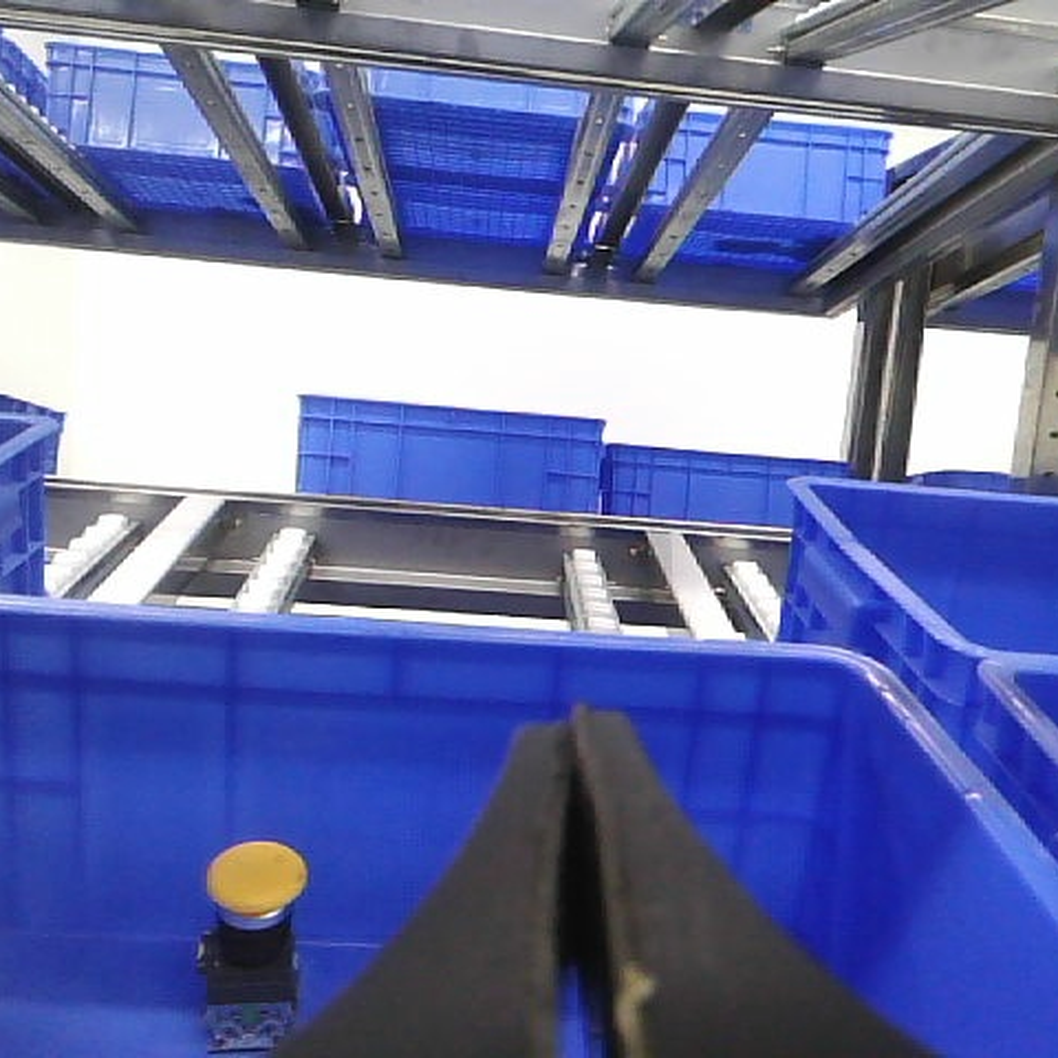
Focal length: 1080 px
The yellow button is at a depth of forty-one centimetres.
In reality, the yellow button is four centimetres wide.
